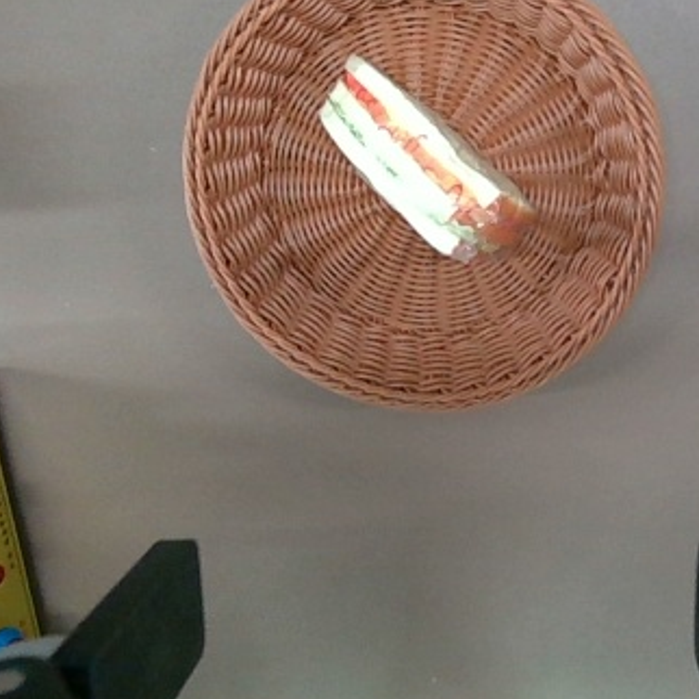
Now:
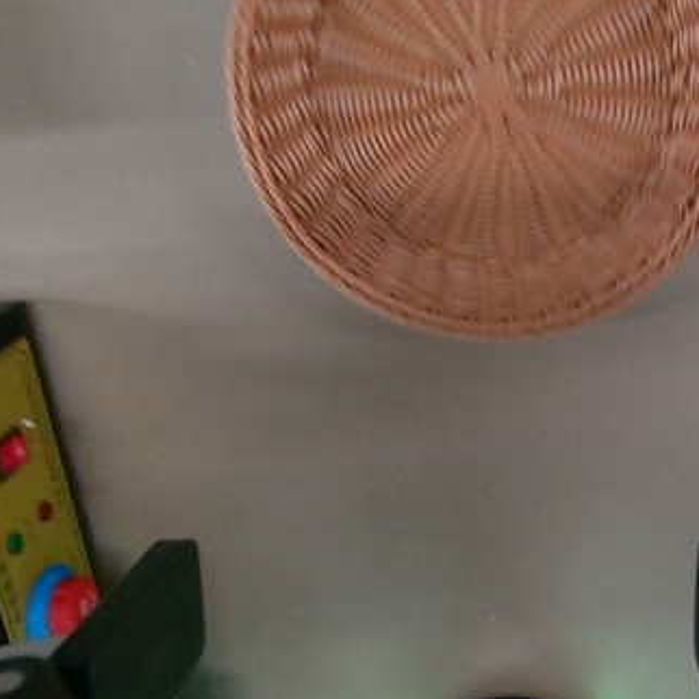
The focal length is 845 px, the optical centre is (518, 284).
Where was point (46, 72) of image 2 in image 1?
[16, 158]
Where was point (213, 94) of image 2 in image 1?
[172, 180]
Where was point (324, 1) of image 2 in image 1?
[274, 97]
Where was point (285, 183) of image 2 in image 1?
[235, 263]
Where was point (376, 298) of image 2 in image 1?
[319, 371]
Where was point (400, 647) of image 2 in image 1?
out of view
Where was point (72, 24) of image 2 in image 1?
[42, 115]
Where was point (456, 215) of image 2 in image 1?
[397, 293]
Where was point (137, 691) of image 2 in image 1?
on the gripper
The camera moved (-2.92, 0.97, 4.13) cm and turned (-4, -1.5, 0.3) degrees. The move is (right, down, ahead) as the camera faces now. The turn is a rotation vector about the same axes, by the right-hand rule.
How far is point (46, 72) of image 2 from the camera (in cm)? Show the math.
Same point in image 1: (16, 158)
Lens distortion: small
Corrected for the turn = (16, 158) rotated by (4, 1.5, -0.3) degrees = (39, 102)
Parallax in y = 102 − 72 = 30 px
Pixels from centre = 102 − 284 = -182 px
Depth = (focal length × move down − pixels from centre × move ahead) ÷ parallax = (845 × 0.97 − (-182) × 4.13) ÷ 30 = (819.65 − (-751.66)) ÷ 30 = 1571.31 ÷ 30 = 52.4 cm
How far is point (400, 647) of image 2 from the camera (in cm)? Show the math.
Same point in image 1: out of view, so can't triangulate
Depth ≈ 66.2 cm
